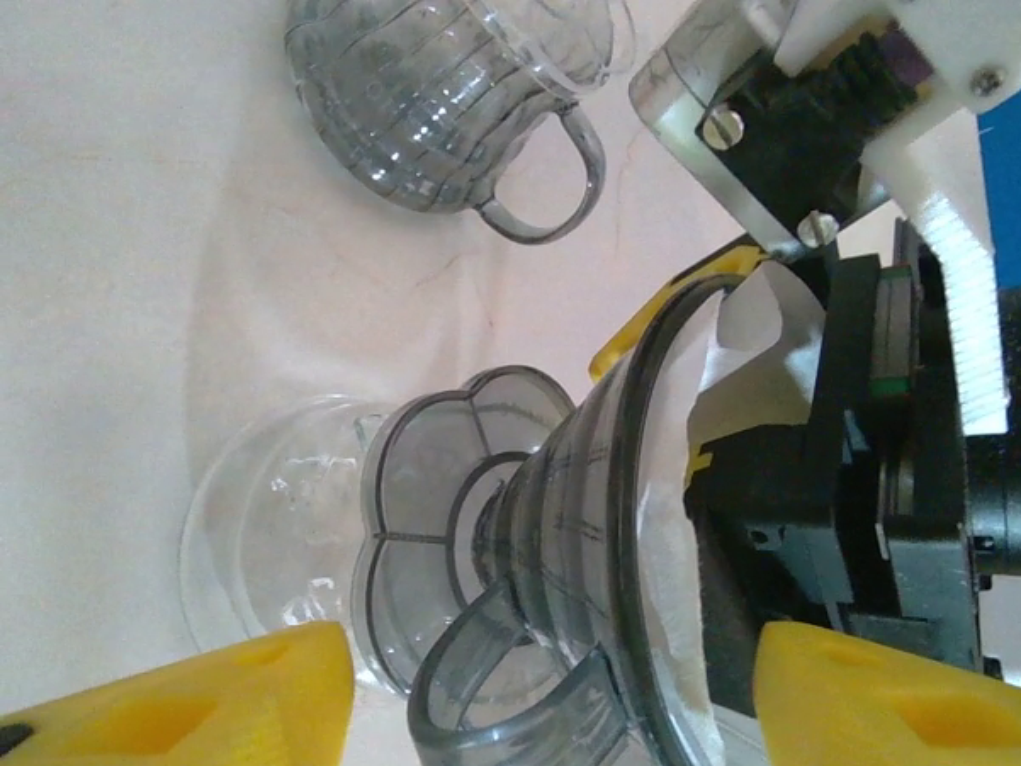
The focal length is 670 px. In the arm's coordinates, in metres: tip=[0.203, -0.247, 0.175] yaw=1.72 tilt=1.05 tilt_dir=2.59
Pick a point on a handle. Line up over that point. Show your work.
Handle: pixel (522, 763)
Going straight down, the gripper lands at: (154, 628)
Offset right in the image: about -0.004 m
Offset up in the image: about -0.014 m
Image right, in the arm's axes = (cos(yaw), sin(yaw)) = (cos(1.72), sin(1.72)) = (-0.149, 0.989)
Image up, in the arm's axes = (-sin(yaw), cos(yaw)) = (-0.989, -0.149)
Move = offset right * image right + offset up * image up = -0.004 * (-0.149, 0.989) + (-0.014) * (-0.989, -0.149) = (0.014, -0.002) m
Target = tip + move = (0.203, -0.247) + (0.014, -0.002) = (0.217, -0.249) m
Distance to move = sqrt(0.014^2 + (-0.002)^2) = 0.014 m
Lined up before moving (within 0.02 m)? 0.014 < 0.02, so yes
